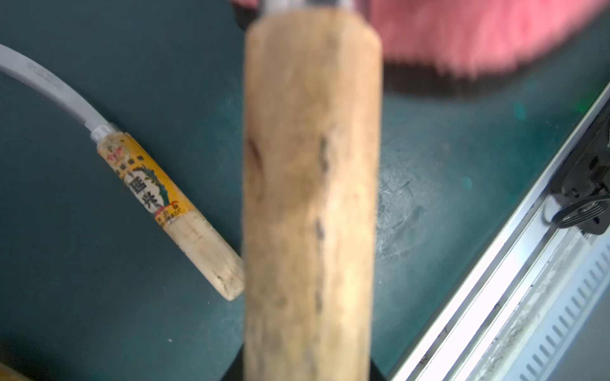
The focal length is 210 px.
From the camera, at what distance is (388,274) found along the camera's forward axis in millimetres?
186

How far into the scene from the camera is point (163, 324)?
0.155 m

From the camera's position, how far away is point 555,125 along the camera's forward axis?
0.695ft

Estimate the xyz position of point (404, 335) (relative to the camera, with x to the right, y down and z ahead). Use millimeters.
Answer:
(87, 119, 191)

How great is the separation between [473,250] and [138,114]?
297 millimetres

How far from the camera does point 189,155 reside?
154 millimetres

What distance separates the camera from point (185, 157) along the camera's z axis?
15.4cm

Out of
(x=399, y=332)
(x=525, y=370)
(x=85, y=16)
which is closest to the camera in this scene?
(x=85, y=16)

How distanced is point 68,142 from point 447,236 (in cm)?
30.1

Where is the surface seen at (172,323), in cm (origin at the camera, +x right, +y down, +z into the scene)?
(-9.7, 9.1, 15.6)

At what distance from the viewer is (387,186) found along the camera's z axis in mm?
182

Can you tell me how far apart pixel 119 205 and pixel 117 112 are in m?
0.061

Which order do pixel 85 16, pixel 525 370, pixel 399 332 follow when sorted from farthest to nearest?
pixel 525 370, pixel 399 332, pixel 85 16

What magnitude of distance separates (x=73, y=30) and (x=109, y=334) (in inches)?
7.71

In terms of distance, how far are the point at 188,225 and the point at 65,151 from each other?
9.7 cm

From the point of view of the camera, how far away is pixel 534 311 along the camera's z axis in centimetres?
21.0

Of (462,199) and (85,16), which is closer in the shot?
(85,16)

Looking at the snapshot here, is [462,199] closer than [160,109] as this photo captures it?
No

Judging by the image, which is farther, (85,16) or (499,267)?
(499,267)

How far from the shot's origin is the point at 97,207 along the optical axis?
0.475 feet

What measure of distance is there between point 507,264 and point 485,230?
0.039 metres

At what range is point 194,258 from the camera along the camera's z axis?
136 mm

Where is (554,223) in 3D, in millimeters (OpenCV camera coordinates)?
(246, 31, 214)
